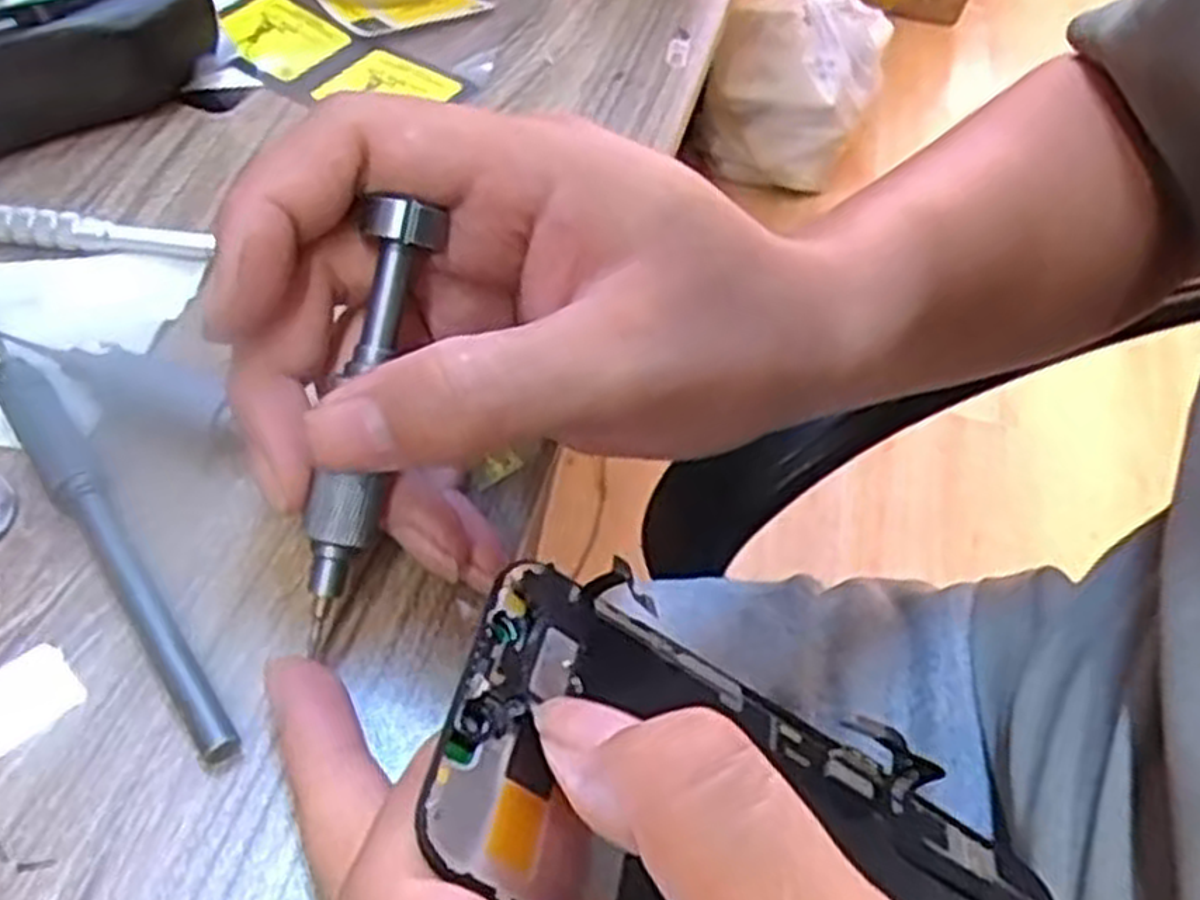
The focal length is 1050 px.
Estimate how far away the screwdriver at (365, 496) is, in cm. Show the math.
Edges: (403, 195), (318, 655)
True span parallel to the image plane ≈ 9.7 cm
Span in the image = √((403 - 318)² + (655 - 195)²) = 468 px
Depth = focal length × true span / span in the image = 1050 × 9.7 / 468 = 21.8 cm
